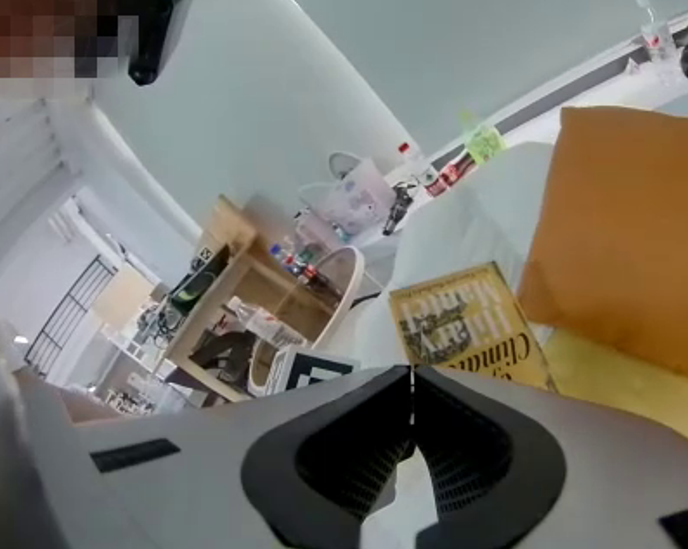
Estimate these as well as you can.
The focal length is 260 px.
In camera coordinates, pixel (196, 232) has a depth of 78.9 in.
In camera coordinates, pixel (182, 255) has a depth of 89.1 in.
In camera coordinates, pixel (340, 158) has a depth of 44.1 in.
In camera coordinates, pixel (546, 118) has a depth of 22.2 in.
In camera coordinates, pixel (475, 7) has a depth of 16.3 in.
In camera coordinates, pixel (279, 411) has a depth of 3.1 in.
